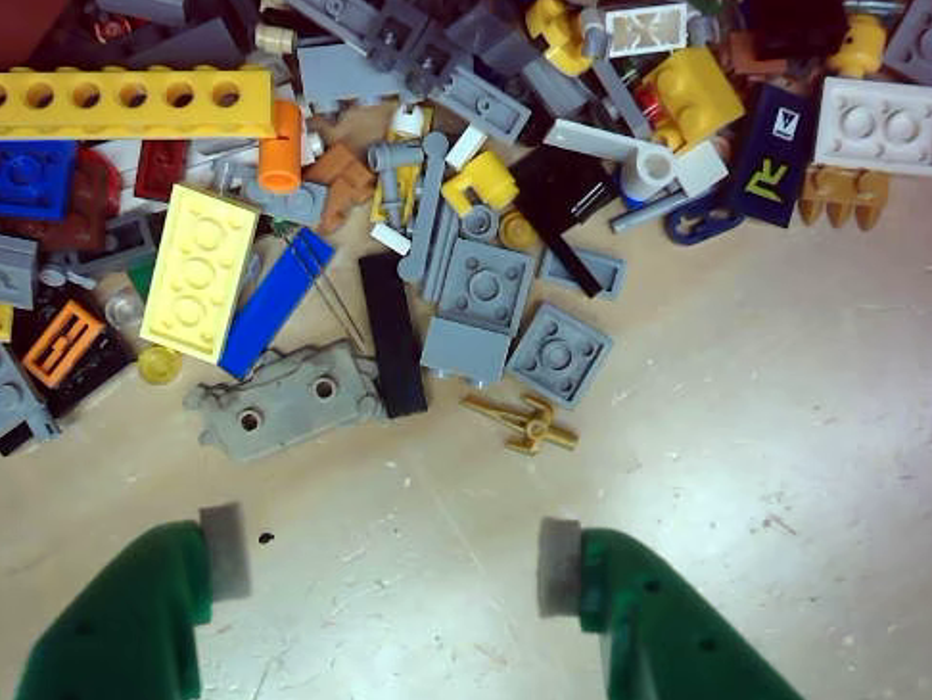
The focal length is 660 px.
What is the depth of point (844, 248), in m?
0.185
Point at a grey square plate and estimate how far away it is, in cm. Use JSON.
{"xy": [559, 350], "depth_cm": 18.2}
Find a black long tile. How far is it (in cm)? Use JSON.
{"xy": [392, 330], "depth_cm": 18.0}
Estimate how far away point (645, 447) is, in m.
0.193
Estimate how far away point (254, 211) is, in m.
0.166
